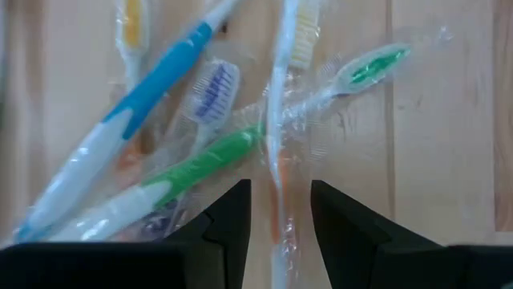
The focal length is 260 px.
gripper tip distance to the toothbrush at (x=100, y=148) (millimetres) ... 81
